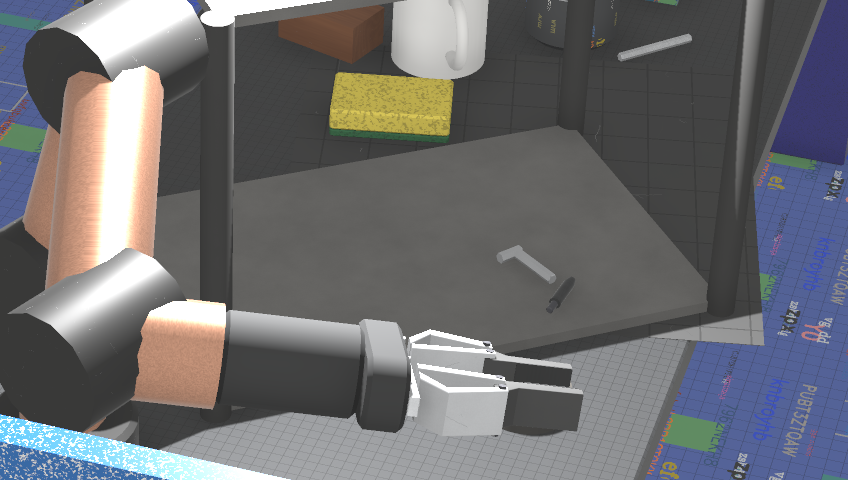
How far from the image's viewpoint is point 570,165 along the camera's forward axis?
2.247 m

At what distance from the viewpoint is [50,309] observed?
4.987ft

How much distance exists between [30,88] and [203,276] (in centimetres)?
23.6

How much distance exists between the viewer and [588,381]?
202.0 cm

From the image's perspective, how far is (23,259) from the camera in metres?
1.789

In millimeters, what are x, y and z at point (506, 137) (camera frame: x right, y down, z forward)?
(67, -83, 2278)

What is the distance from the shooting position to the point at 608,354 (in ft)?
6.723

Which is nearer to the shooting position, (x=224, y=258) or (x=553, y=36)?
(x=224, y=258)

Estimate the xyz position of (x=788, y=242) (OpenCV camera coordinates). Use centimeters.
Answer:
(46.5, 0.3, 357.7)

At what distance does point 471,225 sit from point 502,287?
86mm

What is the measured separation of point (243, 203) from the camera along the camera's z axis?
7.147 ft

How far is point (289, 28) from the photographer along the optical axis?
2.405 metres

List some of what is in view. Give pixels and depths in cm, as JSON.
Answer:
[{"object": "sponge", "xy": [391, 107], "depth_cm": 227.8}, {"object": "mug", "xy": [439, 37], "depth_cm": 234.6}]

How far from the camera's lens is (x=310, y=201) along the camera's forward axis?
2185 millimetres

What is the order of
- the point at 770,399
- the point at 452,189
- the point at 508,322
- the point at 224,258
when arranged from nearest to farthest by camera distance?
1. the point at 224,258
2. the point at 508,322
3. the point at 452,189
4. the point at 770,399

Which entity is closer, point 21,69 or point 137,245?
point 137,245

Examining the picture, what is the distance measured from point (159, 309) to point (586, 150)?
77.9 centimetres

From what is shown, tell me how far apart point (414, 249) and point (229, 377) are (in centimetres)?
60.1
